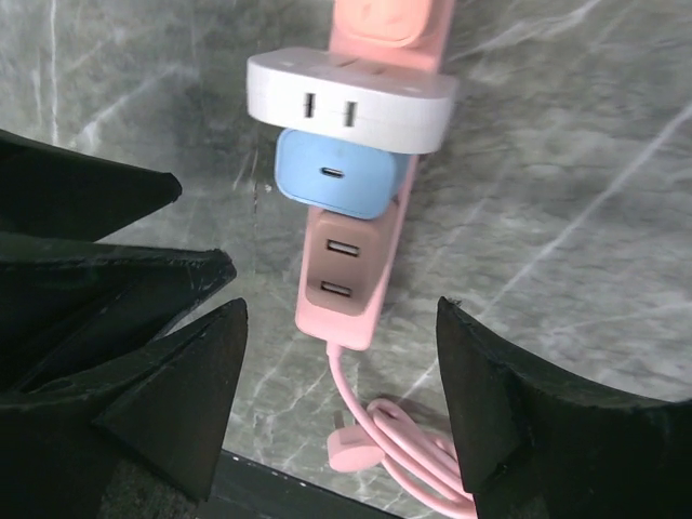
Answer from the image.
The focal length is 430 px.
The gap from the gripper tips to the blue charger is around 4.6 cm.
In the photo, the wider white adapter is found to the right of the gripper.
The left/right displacement of the pink socket strip at pixel [402, 32] relative to the tool tip is 1.9 cm to the right.
Along the tool axis, the pink socket strip at pixel [402, 32] sits beyond the tool tip by 4.8 cm.
